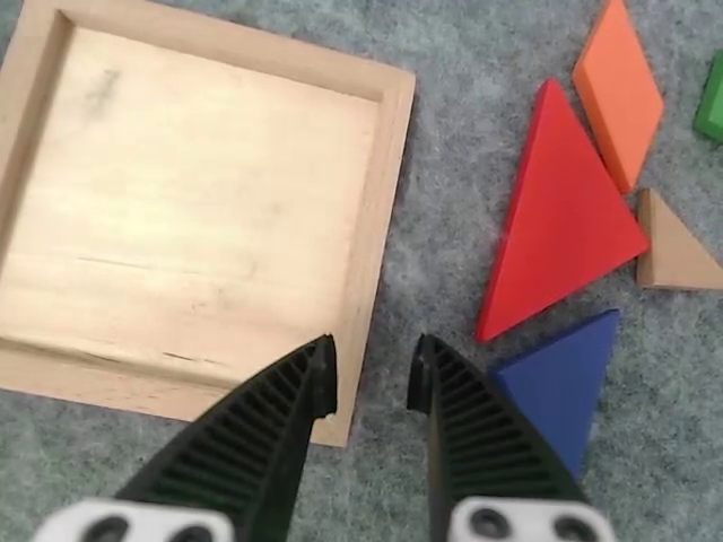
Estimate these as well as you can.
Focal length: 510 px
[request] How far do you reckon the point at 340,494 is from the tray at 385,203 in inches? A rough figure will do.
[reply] 4 inches
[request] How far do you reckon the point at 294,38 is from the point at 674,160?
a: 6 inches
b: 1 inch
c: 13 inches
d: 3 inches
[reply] a
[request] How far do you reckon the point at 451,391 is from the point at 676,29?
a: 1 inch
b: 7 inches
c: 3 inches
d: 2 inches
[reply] b
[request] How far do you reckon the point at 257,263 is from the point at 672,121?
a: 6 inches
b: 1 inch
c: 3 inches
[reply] a
